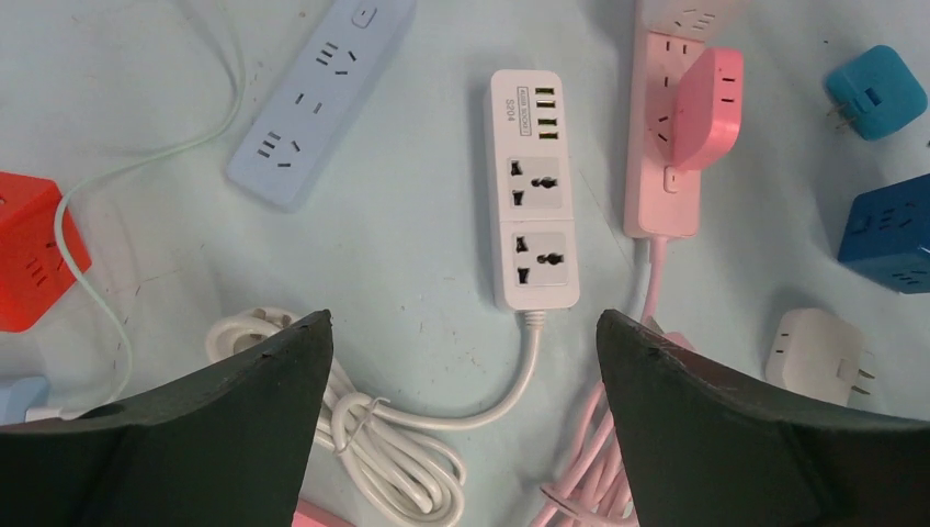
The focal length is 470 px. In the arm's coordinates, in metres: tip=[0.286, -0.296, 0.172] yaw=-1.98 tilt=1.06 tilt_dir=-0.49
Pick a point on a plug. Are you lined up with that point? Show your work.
Plug: pixel (876, 92)
Spot straight below the gripper: (431, 338)
Offset right in the image: about 0.344 m
Offset up in the image: about 0.186 m
Image right, in the arm's axes = (cos(yaw), sin(yaw)) = (cos(-1.98), sin(-1.98)) = (-0.398, -0.917)
Image up, in the arm's axes = (-sin(yaw), cos(yaw)) = (0.917, -0.398)
Move = offset right * image right + offset up * image up = 0.344 * (-0.398, -0.917) + 0.186 * (0.917, -0.398) = (0.034, -0.389) m
Goal = tip + move = (0.286, -0.296) + (0.034, -0.389) = (0.320, -0.685) m
Length of the move = sqrt(0.034^2 + (-0.389)^2) = 0.390 m
Lined up (within 0.02 m)? 0.390 >= 0.02, so no
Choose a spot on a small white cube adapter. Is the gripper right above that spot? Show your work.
Small white cube adapter: pixel (812, 368)
Spot straight below the gripper: (431, 338)
Offset right in the image: about 0.263 m
Offset up in the image: about -0.023 m
Image right, in the arm's axes = (cos(yaw), sin(yaw)) = (cos(-1.98), sin(-1.98)) = (-0.398, -0.917)
Image up, in the arm's axes = (-sin(yaw), cos(yaw)) = (0.917, -0.398)
Move = offset right * image right + offset up * image up = 0.263 * (-0.398, -0.917) + (-0.023) * (0.917, -0.398) = (-0.126, -0.232) m
Goal = tip + move = (0.286, -0.296) + (-0.126, -0.232) = (0.160, -0.528) m
Length of the move = sqrt((-0.126)^2 + (-0.232)^2) = 0.264 m
Lined up (within 0.02 m)? 0.264 >= 0.02, so no
